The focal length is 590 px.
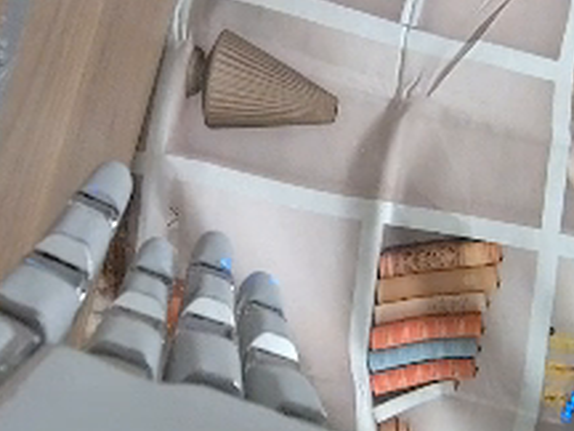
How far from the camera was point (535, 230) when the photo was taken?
1.720 feet

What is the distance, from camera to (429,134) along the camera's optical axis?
0.536 m

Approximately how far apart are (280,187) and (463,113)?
177 millimetres

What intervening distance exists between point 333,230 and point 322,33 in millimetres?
159

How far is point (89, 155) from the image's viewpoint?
14.48 inches

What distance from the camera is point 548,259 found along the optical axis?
1.710 ft

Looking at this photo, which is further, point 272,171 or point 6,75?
point 272,171

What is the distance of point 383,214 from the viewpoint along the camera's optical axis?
0.530m

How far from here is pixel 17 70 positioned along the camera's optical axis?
0.242 m

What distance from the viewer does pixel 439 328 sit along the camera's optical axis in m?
0.531

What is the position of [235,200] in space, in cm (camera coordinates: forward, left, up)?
(50.5, 4.5, 1.0)

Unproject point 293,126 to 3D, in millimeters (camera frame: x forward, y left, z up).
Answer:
(525, -5, 71)

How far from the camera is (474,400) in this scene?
53.1 centimetres

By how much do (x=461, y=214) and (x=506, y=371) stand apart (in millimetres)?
134

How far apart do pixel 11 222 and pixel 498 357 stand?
41.8cm

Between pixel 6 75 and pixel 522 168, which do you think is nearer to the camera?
pixel 6 75

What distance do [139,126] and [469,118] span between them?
289mm

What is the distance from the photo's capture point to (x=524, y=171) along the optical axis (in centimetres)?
53.3

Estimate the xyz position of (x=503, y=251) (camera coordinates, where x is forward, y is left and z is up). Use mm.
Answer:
(521, -188, -30)

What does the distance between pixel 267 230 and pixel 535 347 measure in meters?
0.252
